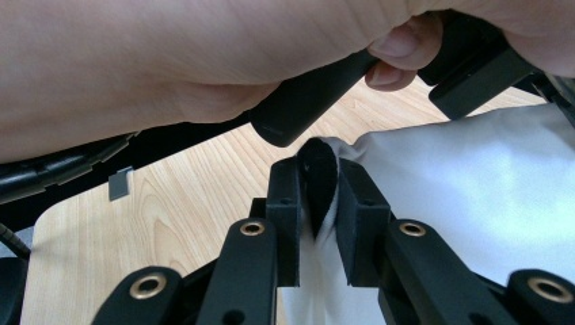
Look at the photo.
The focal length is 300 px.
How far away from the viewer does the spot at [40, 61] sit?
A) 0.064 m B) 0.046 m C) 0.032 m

B

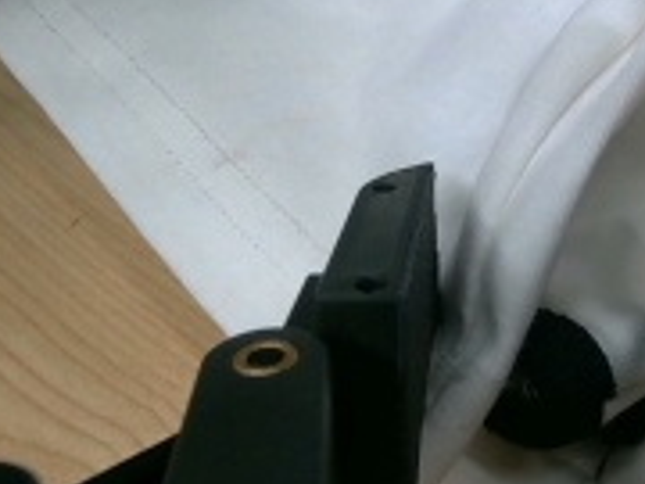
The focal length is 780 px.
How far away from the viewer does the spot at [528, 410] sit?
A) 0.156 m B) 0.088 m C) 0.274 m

B

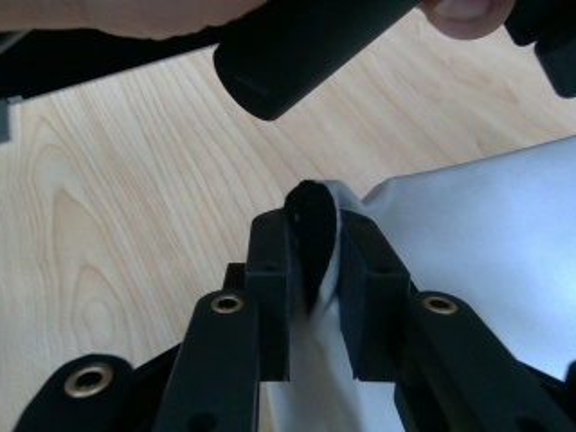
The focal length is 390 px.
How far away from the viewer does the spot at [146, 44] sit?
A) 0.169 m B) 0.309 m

B

